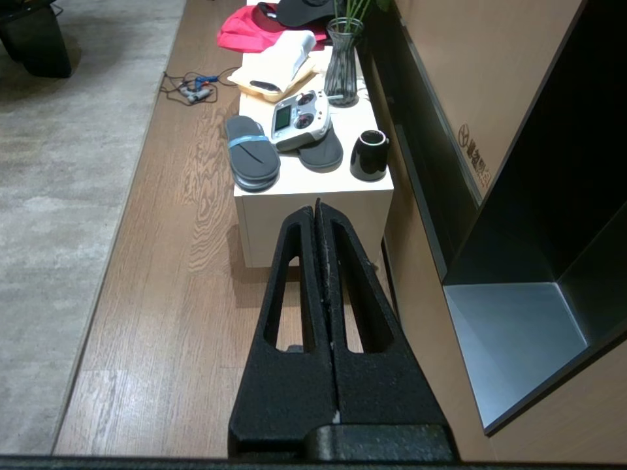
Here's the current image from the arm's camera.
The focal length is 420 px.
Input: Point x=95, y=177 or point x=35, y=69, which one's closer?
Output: Point x=95, y=177.
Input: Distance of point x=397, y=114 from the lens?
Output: 118.8 cm.
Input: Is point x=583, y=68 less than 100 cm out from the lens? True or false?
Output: True.
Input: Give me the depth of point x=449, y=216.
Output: 90.2 cm.
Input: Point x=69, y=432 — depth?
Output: 100.5 cm.
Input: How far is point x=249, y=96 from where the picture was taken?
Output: 121.5 cm.
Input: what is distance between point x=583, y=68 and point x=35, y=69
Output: 228.0 cm.
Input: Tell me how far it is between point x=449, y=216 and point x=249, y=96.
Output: 66.9 cm.
